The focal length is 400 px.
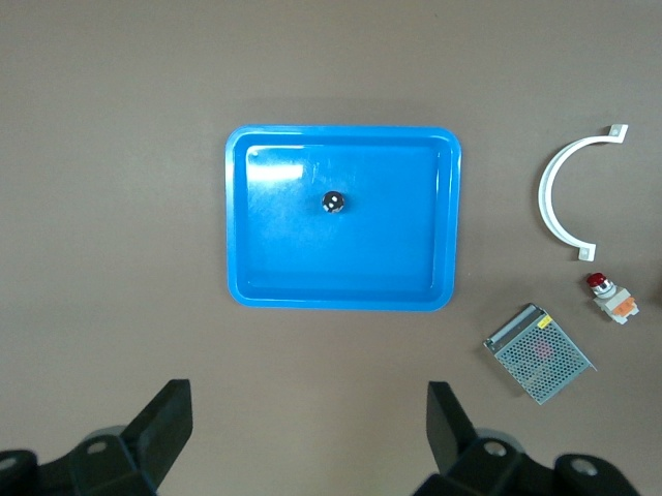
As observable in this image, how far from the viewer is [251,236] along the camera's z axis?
2.013 ft

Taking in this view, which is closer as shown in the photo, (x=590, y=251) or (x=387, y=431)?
(x=590, y=251)

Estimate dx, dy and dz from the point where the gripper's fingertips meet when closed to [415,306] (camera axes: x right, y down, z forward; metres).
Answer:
(0.130, 0.018, 0.430)

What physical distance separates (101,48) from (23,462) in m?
0.65

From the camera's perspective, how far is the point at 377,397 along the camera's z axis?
645mm

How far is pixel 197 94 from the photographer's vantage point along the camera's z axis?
0.59 metres

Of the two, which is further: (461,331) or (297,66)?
(461,331)

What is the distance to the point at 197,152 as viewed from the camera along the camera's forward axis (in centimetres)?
59.9

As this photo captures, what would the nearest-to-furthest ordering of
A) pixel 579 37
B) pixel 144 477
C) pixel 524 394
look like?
pixel 144 477, pixel 579 37, pixel 524 394

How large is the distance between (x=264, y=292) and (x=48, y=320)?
36.0 cm

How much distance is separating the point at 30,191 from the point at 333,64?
0.50 m

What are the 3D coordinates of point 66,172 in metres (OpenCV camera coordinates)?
(-0.409, -0.123, 0.607)

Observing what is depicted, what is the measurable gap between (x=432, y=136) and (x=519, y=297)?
281mm

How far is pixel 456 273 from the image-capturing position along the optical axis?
615 mm

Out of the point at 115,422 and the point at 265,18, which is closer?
the point at 265,18

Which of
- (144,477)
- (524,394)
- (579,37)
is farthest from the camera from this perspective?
(524,394)

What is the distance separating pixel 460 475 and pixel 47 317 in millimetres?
740

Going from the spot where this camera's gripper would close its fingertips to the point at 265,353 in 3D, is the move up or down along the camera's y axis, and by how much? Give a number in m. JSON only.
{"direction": "down", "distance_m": 0.100}

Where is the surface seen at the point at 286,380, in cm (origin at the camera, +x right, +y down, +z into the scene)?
(-7.8, 20.7, 64.5)

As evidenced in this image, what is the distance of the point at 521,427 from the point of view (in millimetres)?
646

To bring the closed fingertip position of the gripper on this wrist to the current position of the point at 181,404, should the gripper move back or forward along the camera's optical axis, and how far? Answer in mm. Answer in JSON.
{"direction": "back", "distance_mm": 21}

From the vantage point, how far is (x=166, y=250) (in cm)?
62.1

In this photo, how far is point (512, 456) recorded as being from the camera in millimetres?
101

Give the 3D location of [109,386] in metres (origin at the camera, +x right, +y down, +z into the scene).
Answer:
(-0.370, 0.222, 0.654)

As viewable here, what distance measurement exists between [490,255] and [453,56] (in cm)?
29.7

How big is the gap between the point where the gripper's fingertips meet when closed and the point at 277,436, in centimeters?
55.7

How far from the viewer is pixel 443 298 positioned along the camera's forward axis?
0.59 metres
